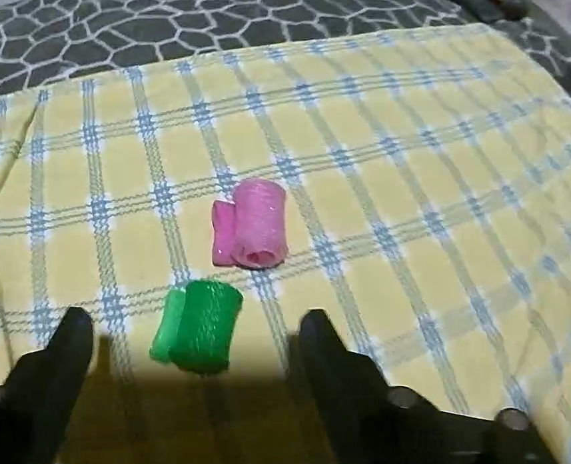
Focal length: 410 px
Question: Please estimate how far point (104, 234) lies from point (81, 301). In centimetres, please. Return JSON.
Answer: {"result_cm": 3.1}

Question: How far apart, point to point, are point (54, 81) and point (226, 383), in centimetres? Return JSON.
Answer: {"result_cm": 19.9}

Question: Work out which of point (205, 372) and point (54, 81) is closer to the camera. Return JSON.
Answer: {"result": "point (205, 372)"}

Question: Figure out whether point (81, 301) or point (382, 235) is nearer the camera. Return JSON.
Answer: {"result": "point (81, 301)"}

